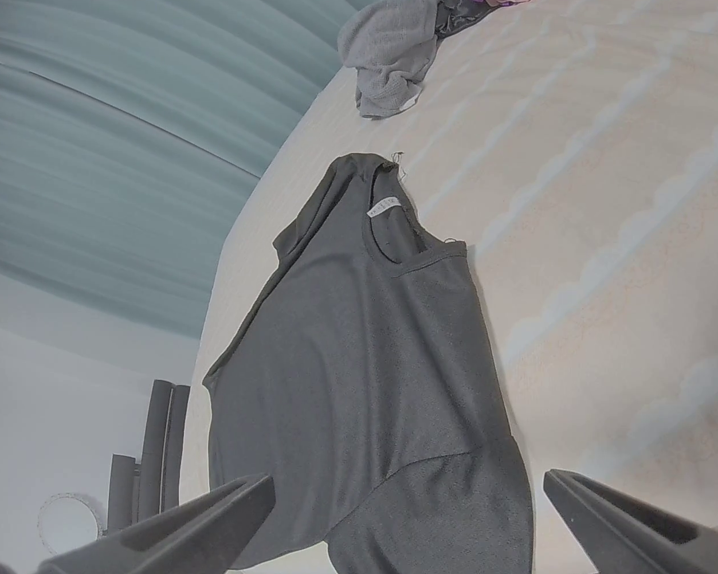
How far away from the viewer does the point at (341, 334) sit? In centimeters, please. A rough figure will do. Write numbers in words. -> Twenty-eight centimetres
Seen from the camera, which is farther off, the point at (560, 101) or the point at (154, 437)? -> The point at (154, 437)
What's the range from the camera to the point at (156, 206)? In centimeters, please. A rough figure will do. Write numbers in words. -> One hundred sixty-eight centimetres
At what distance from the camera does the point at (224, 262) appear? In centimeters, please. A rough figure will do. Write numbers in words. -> One hundred twenty-eight centimetres
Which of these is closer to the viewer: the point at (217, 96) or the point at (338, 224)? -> The point at (338, 224)
